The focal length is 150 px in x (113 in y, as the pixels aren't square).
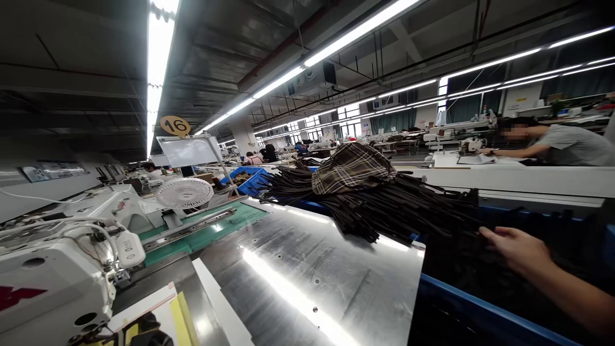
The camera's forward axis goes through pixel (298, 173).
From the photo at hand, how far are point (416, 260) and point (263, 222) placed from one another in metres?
0.47

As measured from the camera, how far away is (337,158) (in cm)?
77.5

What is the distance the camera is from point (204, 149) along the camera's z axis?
37.85 inches

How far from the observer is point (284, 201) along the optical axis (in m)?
0.86

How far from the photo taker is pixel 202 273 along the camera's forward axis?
1.249 feet

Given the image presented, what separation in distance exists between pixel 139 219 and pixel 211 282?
598 mm

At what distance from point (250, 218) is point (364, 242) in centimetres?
45.7

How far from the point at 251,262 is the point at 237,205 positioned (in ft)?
1.67

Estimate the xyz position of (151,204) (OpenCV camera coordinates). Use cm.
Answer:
(-76.1, 21.0, 79.2)

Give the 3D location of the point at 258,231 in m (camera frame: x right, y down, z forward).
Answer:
(-0.142, 0.268, 0.541)

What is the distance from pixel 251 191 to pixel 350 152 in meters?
1.00

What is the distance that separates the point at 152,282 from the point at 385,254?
58.0 centimetres

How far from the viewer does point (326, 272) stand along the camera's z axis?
33.6cm

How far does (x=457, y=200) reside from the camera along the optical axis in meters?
0.66

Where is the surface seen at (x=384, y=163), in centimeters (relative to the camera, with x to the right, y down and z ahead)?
(35.6, -6.0, 63.4)

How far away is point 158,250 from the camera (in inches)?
20.50

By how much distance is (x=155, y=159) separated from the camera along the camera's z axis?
8.060 feet

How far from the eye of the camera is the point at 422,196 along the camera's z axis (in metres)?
0.58
